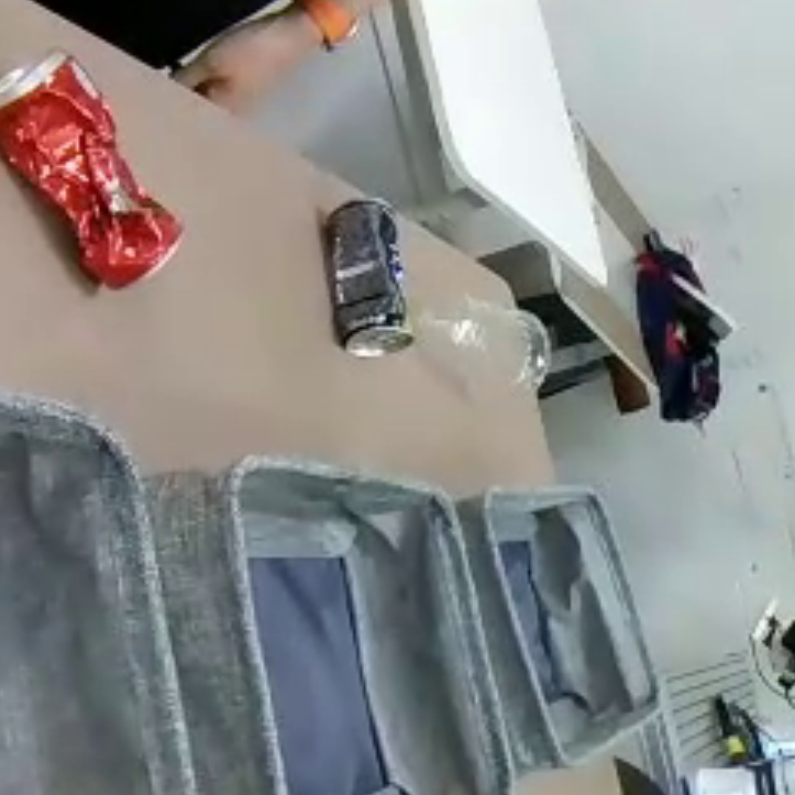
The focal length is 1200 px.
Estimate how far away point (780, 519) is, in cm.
370.4
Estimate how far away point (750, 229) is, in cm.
367.7
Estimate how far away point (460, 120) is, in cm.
127.5
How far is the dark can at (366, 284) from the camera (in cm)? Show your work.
True size ~ 11.6 cm
Edges: (355, 203), (377, 353)
Size in the image = sqrt((377 - 355)**2 + (353 - 203)**2) = 152 px
Distance = focal length * true size / size in the image = 1200 * 11.6 / 152 = 91.6 cm
